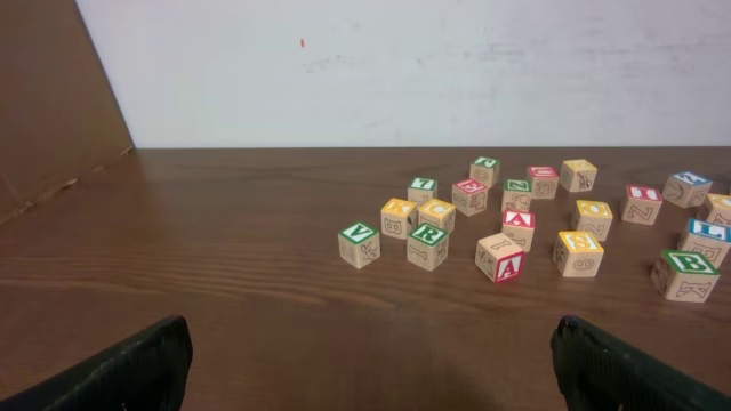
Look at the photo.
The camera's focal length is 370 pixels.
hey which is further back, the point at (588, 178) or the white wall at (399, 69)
Of the point at (588, 178) and the white wall at (399, 69), the more distant from the viewpoint is the white wall at (399, 69).

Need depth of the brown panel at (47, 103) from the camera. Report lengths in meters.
The range from the camera to the brown panel at (47, 103) is 0.535 meters.

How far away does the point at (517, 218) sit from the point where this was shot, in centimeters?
In camera coordinates, the point at (517, 218) has a depth of 36.8 centimeters.

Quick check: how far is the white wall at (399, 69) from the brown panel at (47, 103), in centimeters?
The actual distance between the white wall at (399, 69) and the brown panel at (47, 103) is close to 51.8 centimeters.

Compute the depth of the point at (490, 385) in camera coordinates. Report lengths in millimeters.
Along the camera's viewing axis, the point at (490, 385) is 253 millimeters out.

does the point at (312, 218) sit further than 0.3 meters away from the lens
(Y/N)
Y

